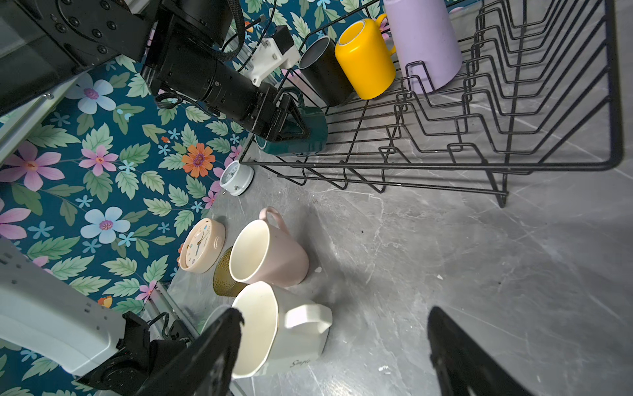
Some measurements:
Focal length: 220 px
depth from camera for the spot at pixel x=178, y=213 Estimated at 685 millimeters.
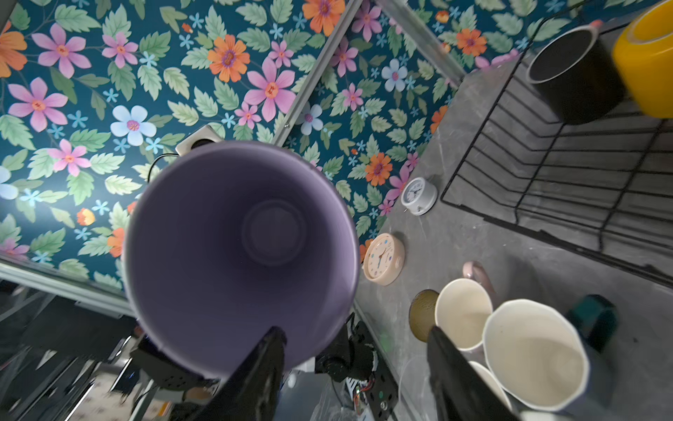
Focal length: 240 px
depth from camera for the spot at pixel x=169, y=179 Estimated at 90 millimeters.
